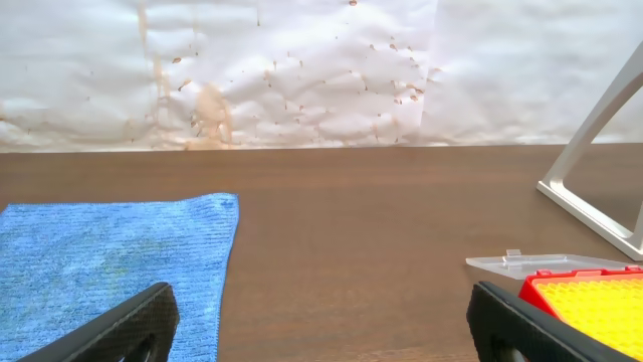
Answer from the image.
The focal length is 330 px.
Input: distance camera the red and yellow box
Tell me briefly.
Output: It's roughly 9in from the lens.
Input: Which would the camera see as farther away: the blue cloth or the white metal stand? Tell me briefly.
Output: The farther one is the white metal stand.
